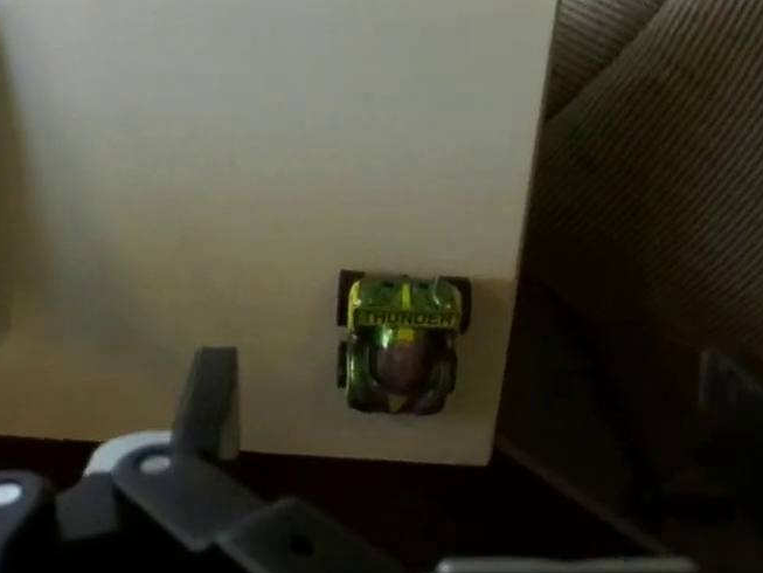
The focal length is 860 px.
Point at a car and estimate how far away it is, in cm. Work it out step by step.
Pixel: (402, 312)
Endpoints: (398, 413), (406, 275)
Size in pixels = sqrt((406 - 398)^2 + (413 - 275)^2) = 138 px
True size: about 7.3 cm
Distance = focal length * true size / size in pixels = 860 * 7.3 / 138 = 45.5 cm
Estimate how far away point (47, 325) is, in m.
0.463
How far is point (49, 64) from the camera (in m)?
0.406
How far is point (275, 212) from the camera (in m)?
0.430
